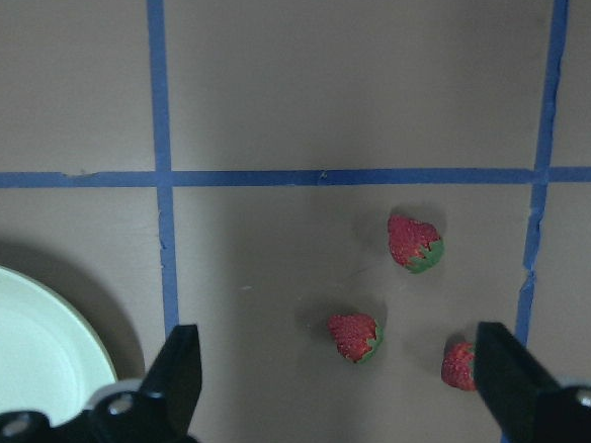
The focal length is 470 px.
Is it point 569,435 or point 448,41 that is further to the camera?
point 448,41

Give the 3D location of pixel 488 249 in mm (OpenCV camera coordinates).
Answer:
(127, 18, 308)

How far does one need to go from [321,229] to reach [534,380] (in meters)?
0.203

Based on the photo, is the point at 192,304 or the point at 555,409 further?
the point at 192,304

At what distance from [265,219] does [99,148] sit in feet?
0.364

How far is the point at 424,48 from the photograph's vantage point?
28.0 cm

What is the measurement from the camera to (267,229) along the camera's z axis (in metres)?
0.305

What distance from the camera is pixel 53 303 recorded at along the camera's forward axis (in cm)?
30.0

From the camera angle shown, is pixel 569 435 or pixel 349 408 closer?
pixel 569 435

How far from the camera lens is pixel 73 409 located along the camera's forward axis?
0.324 metres

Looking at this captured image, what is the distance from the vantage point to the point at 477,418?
33.7cm

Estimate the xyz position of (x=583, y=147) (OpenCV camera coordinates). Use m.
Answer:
(0.180, -0.047, 0.293)

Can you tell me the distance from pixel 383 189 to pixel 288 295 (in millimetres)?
93

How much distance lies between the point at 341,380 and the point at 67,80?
262 mm

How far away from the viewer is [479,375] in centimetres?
14.1

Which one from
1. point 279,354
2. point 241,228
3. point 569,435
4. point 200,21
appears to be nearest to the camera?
point 569,435

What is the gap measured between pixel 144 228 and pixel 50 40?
12.2 cm

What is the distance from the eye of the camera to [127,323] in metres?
0.319

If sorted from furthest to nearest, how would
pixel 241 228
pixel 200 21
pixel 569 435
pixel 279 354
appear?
pixel 279 354 > pixel 241 228 > pixel 200 21 > pixel 569 435

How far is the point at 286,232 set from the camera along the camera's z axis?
0.306 meters

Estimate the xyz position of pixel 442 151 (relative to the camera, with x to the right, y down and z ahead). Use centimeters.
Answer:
(9.2, -4.4, 29.4)

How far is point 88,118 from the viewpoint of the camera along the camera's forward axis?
289 millimetres

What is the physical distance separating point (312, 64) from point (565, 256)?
207 mm
